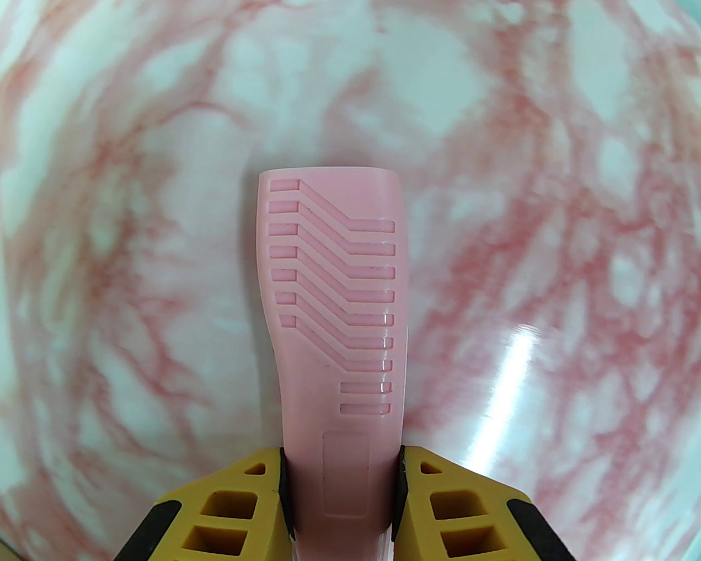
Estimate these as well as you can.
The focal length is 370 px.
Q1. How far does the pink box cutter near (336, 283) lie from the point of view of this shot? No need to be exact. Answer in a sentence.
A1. It's about 8 cm away.

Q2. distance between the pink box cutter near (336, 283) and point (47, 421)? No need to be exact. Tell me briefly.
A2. Around 12 cm.

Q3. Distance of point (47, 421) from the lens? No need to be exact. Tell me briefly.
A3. Roughly 9 cm from the viewpoint.

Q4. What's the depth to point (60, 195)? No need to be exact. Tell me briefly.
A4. Approximately 9 cm.

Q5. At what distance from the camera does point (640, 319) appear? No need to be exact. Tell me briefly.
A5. Depth: 10 cm.

